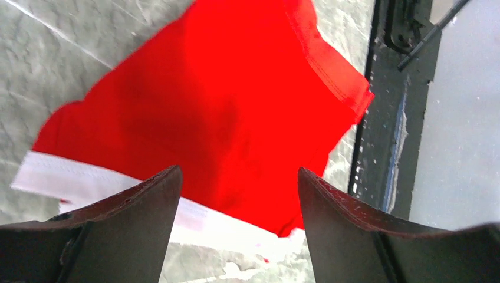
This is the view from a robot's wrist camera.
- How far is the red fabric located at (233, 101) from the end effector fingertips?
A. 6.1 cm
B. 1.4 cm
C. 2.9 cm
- A. 6.1 cm
